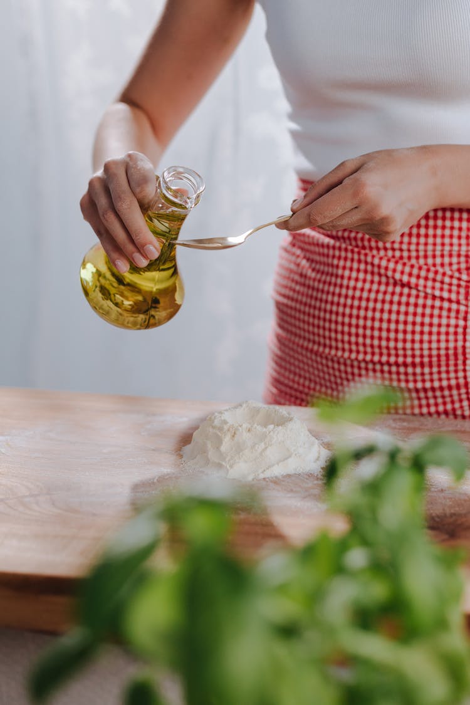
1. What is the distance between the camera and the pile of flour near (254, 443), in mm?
1073 mm
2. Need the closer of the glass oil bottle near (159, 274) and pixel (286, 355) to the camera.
The glass oil bottle near (159, 274)
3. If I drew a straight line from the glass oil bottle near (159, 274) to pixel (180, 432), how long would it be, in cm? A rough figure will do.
17 cm
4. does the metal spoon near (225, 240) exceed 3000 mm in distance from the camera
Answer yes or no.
No
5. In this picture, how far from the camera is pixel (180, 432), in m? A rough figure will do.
1.15 m
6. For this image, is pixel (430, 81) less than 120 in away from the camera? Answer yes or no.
Yes
